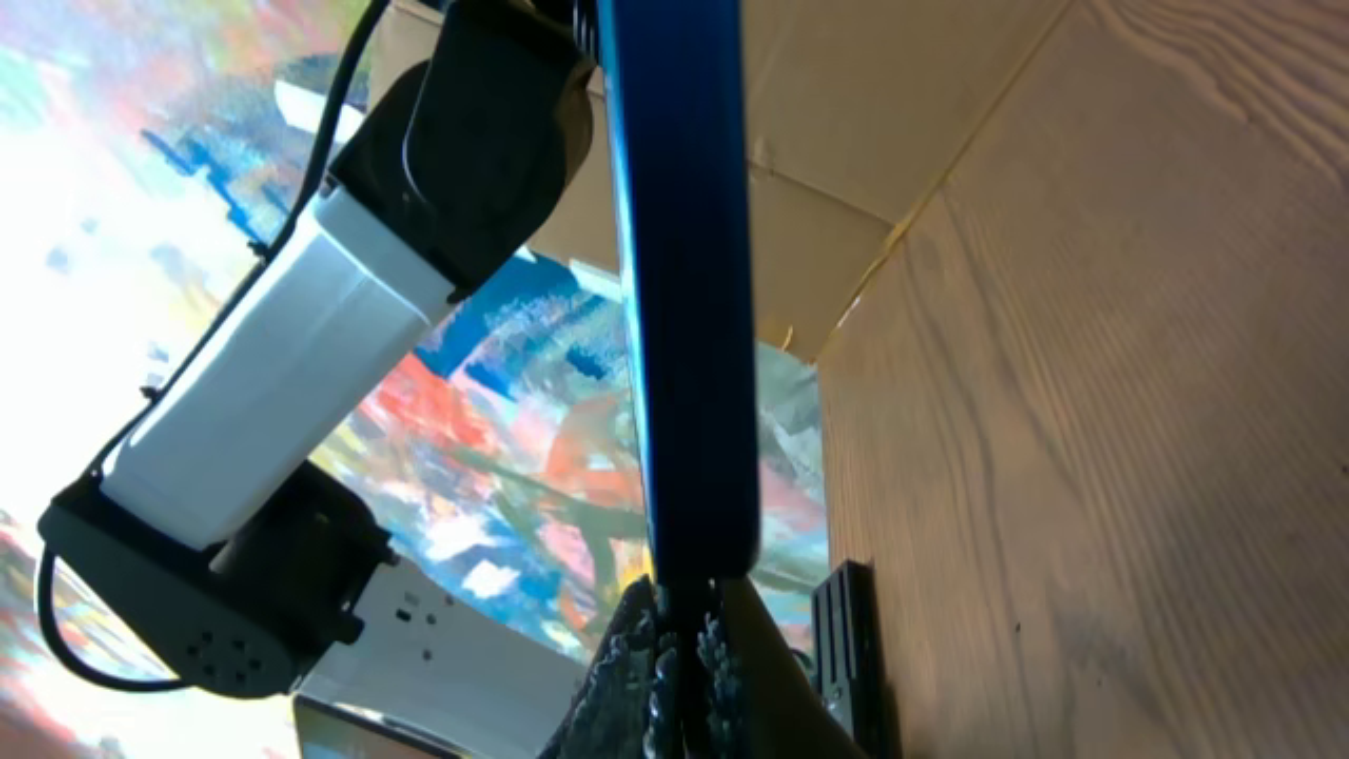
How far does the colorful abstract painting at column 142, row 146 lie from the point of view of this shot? Looks like 81.4 cm.
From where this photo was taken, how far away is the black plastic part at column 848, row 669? The camera is 50.1 cm from the black plastic part at column 848, row 669.
